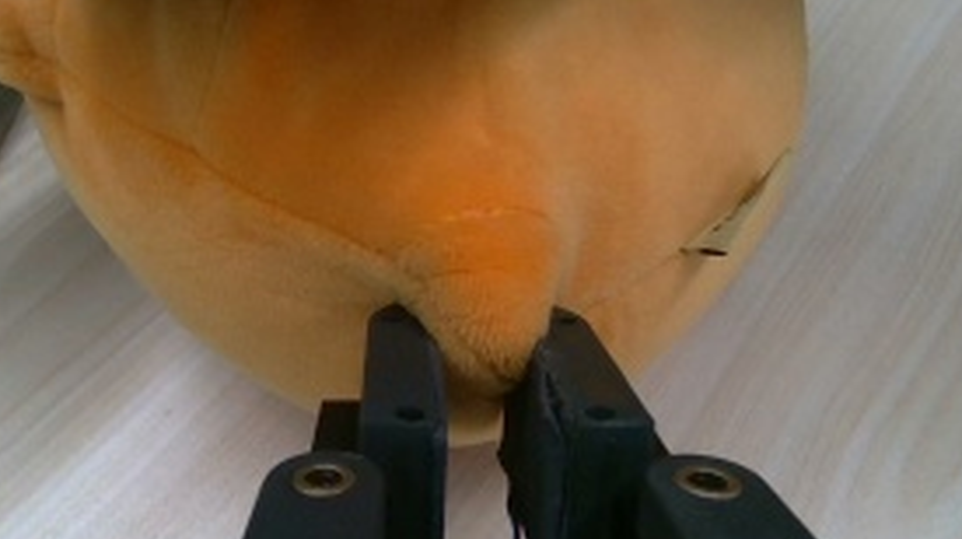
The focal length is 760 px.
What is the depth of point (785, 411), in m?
0.17
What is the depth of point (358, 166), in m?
0.10
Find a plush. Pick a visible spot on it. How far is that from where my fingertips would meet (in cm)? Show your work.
Where the fingertips would meet: pixel (470, 376), depth ≈ 11.4 cm
Plush: pixel (435, 106), depth ≈ 11.4 cm
Forward = object depth − fingertip depth = 11.4 − 11.4 = 0.0 cm
Right of the fingertips ≈ -0.5 cm
Down from the fingertips ≈ -4.0 cm
Distance = √(forward² + right² + down²) = √(0.0² + (-0.5)² + (-4.0)²) = 4.0 cm
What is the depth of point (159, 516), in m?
0.16
